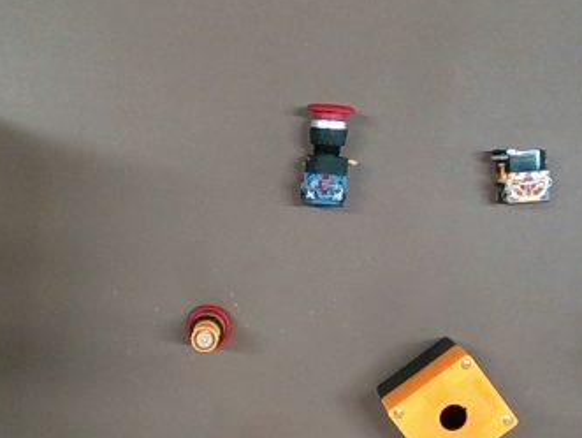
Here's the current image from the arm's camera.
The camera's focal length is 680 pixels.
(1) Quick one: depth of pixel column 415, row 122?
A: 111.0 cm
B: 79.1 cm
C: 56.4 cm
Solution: C
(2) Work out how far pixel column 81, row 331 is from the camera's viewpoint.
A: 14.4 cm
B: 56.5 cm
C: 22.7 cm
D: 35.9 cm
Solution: B
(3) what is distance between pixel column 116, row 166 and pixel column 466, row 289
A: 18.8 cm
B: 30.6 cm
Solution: B
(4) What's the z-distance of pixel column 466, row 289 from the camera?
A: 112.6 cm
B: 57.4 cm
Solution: B
